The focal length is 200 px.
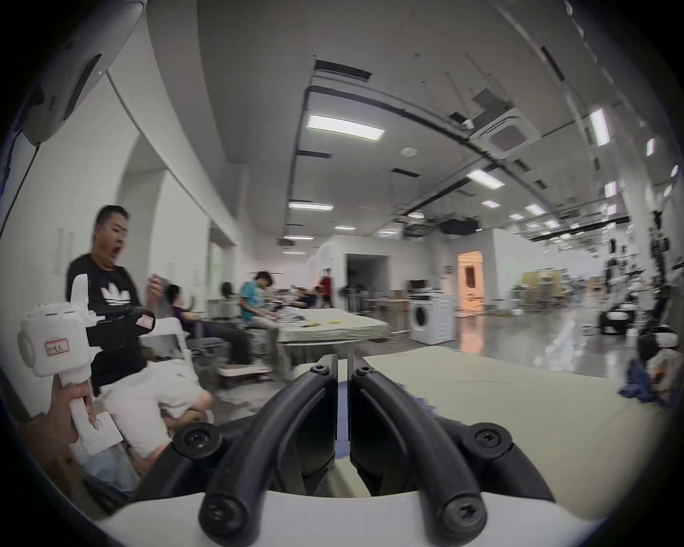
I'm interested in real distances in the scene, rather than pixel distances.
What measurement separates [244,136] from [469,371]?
21.391ft

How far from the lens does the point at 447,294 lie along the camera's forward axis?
10.353 ft

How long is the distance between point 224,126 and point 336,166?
380.8 centimetres

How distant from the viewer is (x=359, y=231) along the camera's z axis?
8.494 meters

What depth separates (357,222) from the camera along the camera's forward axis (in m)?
8.448

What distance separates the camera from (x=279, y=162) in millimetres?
5696

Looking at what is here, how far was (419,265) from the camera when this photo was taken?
26.276 ft

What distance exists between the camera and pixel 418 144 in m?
4.857

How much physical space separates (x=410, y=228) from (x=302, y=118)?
6.488 meters

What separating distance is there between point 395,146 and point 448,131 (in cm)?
271.7

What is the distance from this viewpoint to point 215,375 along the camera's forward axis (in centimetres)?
177.5

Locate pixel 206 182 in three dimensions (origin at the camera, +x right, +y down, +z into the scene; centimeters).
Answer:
(-255.3, -172.4, 303.3)

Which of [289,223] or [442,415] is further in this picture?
[289,223]

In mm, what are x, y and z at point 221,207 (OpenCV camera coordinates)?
(-2794, -1553, 4013)

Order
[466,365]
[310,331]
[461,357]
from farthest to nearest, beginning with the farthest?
[310,331], [461,357], [466,365]

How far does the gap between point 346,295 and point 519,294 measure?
6.172 metres

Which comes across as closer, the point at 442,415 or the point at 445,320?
the point at 442,415

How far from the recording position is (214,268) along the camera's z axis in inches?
177.03

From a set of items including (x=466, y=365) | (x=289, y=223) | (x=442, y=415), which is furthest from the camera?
(x=289, y=223)

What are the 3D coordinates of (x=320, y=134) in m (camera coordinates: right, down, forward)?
(-0.593, -3.797, 4.677)

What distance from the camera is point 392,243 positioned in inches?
319.49

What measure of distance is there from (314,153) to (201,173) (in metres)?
3.808

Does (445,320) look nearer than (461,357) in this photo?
No
